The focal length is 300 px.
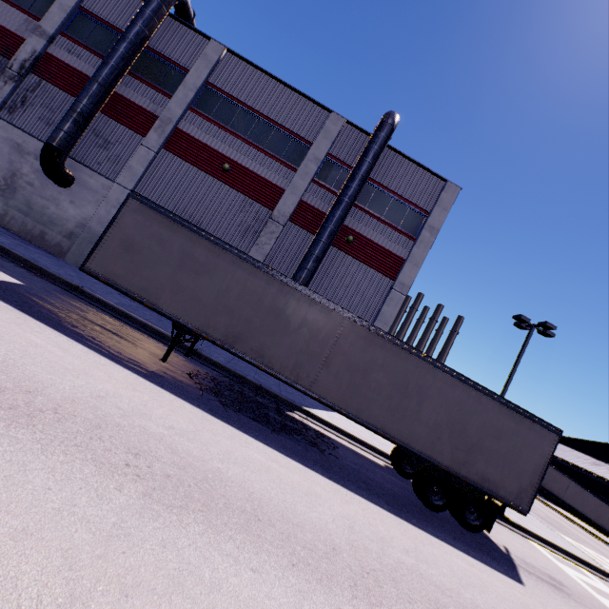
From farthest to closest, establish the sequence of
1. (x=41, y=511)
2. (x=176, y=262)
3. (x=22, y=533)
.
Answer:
(x=176, y=262)
(x=41, y=511)
(x=22, y=533)

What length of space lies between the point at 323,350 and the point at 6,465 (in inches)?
281

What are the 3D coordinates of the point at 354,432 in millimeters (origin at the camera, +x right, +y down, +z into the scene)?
(2105, 5392, 12828)

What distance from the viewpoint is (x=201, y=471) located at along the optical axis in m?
4.71

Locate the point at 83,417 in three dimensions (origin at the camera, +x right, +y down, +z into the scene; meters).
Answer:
(-3.23, 1.64, 4.44)

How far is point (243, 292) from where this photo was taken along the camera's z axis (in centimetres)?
924

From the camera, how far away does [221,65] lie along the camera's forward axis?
17.6 metres

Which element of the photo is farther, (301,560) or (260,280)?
(260,280)

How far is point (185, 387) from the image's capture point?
793 cm

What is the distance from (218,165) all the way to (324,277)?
873cm

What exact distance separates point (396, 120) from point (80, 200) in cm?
1757

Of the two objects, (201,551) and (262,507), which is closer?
(201,551)

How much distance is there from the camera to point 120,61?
15305 millimetres

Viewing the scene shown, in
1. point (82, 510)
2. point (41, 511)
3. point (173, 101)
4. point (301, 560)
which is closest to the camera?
point (41, 511)

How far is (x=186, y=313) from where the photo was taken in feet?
29.8

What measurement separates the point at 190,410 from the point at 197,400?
841 millimetres

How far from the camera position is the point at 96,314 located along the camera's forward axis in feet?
33.5

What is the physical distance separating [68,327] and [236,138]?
558 inches

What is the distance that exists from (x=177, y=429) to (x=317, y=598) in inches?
134

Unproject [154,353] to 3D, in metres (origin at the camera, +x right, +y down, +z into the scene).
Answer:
(-4.65, 1.52, 9.44)

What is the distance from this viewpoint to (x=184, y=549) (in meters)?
3.19

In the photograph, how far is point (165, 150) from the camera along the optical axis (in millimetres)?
16938

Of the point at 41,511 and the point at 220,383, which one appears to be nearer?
the point at 41,511
